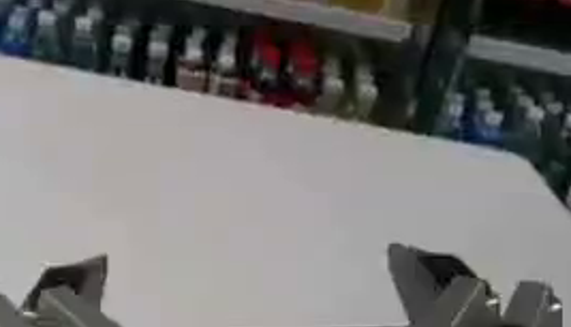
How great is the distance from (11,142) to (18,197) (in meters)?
0.076

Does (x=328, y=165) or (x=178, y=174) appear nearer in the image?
(x=178, y=174)

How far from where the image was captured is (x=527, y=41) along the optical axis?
4.567ft

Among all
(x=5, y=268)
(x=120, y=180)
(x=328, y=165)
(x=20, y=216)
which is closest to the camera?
(x=5, y=268)

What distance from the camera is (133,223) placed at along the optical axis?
17.95 inches

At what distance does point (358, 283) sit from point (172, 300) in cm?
12.3

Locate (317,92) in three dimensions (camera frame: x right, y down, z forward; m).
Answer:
(0.062, -0.145, 1.446)

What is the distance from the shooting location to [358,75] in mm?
1502

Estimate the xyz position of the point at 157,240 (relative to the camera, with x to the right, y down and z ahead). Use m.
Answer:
(-0.082, 0.048, 0.447)

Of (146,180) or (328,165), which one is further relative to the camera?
(328,165)

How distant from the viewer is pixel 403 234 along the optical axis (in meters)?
0.525

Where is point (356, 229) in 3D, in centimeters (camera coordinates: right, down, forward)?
(4.9, 4.7, 51.6)

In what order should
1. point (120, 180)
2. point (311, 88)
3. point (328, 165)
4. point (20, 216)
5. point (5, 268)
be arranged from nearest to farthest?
point (5, 268) → point (20, 216) → point (120, 180) → point (328, 165) → point (311, 88)

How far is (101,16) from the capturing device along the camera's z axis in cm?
143.5

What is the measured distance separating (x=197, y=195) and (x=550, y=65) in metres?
1.090

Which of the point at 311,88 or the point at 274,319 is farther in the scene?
the point at 311,88

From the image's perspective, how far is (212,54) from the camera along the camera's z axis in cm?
146.9

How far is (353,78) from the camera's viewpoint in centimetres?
152.1

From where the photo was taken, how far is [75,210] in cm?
45.5

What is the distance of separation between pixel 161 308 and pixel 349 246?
6.04 inches

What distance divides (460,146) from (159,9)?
1044 mm

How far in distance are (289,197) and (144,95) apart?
0.619 feet

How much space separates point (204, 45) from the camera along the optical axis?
4.843 ft
